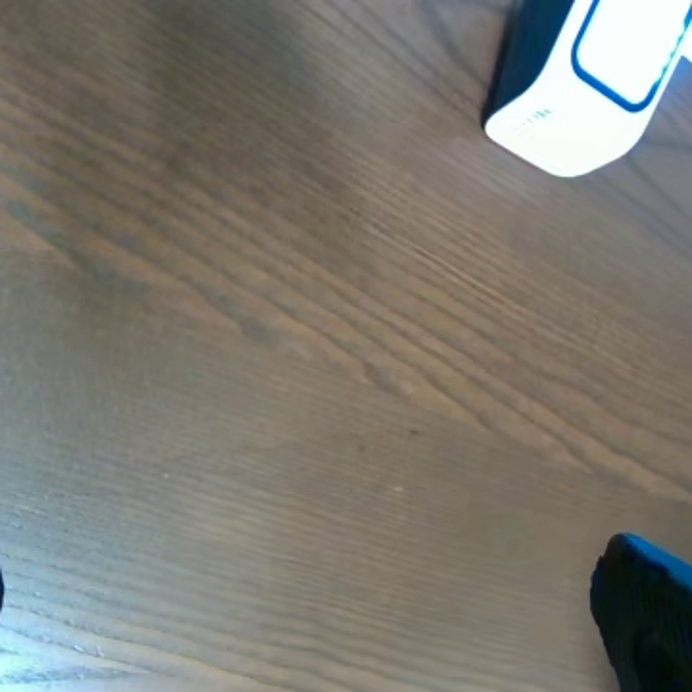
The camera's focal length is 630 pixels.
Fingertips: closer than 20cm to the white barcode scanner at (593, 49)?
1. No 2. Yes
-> 1.
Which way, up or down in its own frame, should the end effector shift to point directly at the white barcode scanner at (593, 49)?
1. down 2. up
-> 2.
